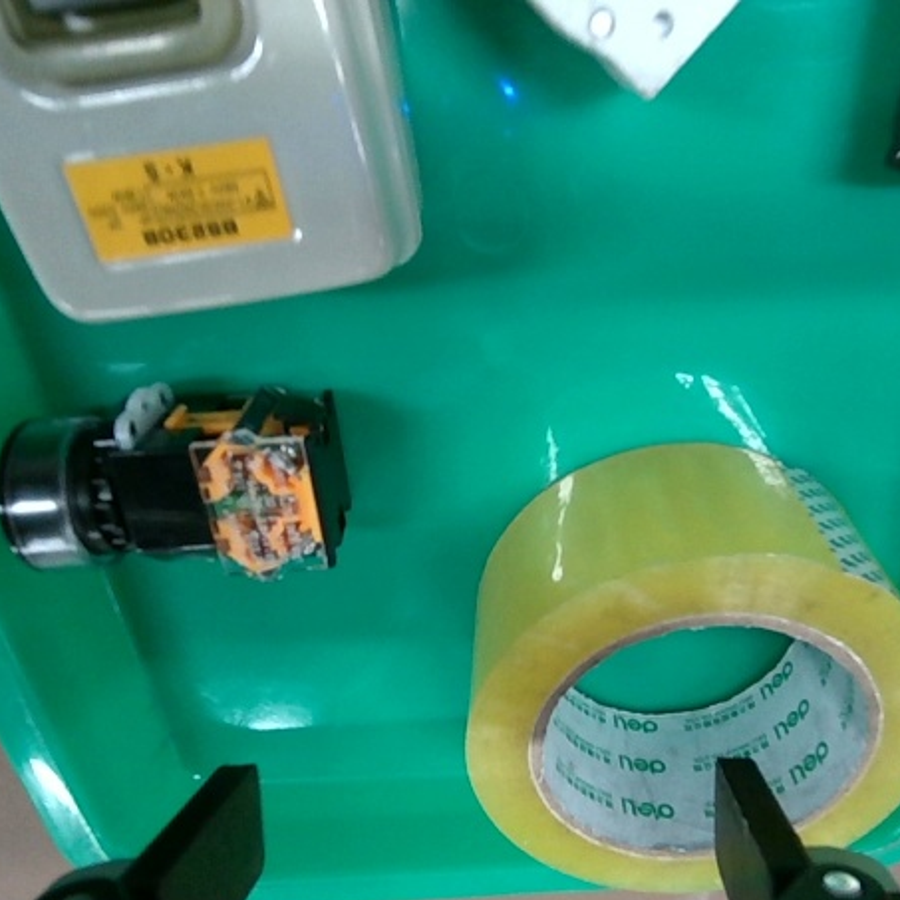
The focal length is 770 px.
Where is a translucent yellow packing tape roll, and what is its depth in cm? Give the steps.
Pixel: (660, 541)
Opposite edges: (468, 736), (894, 596)
Apparent span = √((894 - 468)² + (736 - 596)²) = 448 px
Real span ≈ 9.6 cm
Depth = focal length × real span / apparent span = 770 × 9.6 / 448 = 16.5 cm
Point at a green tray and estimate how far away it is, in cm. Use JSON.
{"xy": [682, 267], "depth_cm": 16.9}
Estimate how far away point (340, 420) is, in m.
0.185
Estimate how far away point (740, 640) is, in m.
0.226
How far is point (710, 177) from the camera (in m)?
0.160
